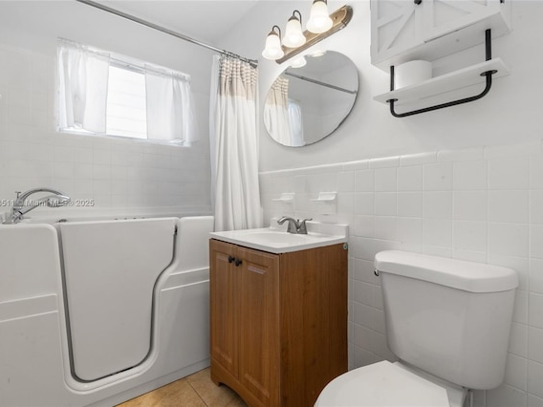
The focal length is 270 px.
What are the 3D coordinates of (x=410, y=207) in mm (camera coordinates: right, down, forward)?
(612, 19, 1184)

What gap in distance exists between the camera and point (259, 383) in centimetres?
120

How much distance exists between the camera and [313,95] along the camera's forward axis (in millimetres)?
1655

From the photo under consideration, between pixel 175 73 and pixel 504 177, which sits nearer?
pixel 504 177

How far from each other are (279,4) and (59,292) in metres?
2.18

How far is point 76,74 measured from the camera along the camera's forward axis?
2.02 meters

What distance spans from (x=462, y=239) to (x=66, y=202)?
2.31 m

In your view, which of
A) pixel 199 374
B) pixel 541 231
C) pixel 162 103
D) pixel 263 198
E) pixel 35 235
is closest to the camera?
pixel 541 231

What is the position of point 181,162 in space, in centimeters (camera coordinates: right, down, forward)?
(-84, -38, 256)

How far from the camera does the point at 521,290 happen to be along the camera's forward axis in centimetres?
90

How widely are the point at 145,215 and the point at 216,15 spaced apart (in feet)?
5.84

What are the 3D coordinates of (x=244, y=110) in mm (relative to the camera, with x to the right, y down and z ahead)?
(-193, -666, 1949)

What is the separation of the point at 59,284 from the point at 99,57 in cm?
175

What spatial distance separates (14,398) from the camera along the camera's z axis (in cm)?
116

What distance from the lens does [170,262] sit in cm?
165

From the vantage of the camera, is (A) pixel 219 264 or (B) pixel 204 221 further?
(B) pixel 204 221

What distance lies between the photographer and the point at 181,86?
8.25ft

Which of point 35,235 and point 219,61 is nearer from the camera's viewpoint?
point 35,235

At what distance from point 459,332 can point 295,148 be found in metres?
1.29

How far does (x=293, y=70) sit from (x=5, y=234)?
68.1 inches

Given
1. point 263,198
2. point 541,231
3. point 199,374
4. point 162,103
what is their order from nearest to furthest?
point 541,231
point 199,374
point 263,198
point 162,103

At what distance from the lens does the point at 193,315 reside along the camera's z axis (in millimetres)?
1656

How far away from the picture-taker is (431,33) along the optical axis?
38.1 inches
